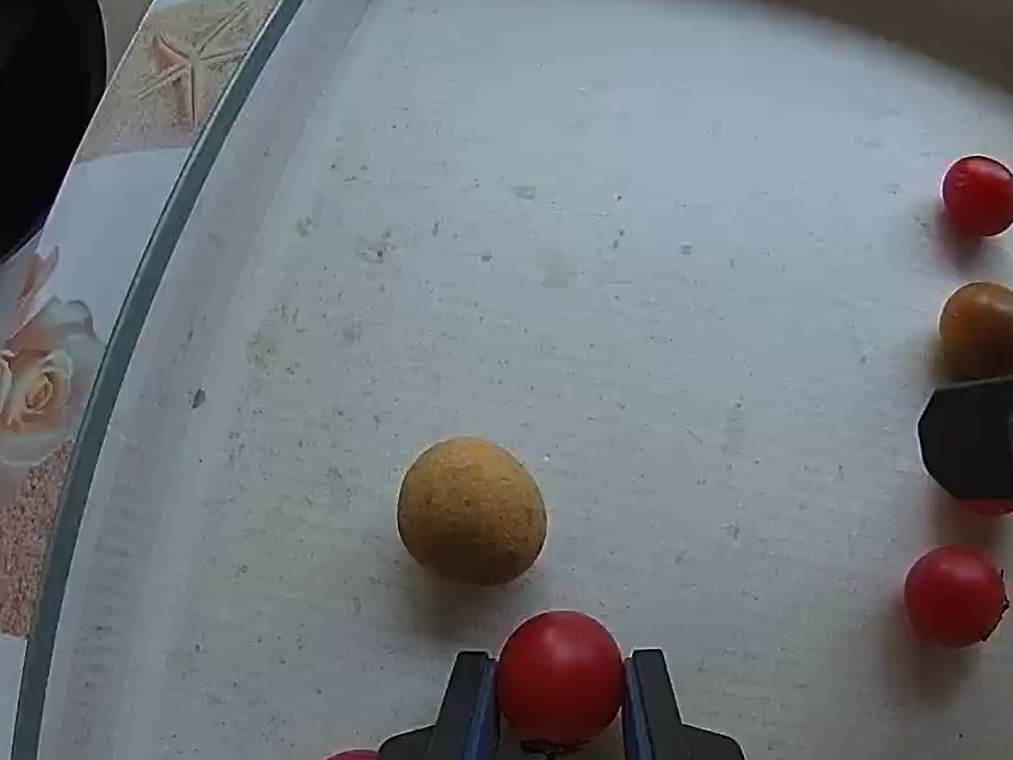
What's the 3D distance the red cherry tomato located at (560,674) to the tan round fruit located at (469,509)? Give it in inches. ~1.2 inches
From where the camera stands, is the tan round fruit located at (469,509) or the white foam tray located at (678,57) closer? the tan round fruit
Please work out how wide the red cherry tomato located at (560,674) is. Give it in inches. ~0.8 inches
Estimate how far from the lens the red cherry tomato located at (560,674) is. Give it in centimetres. ~11.4 centimetres
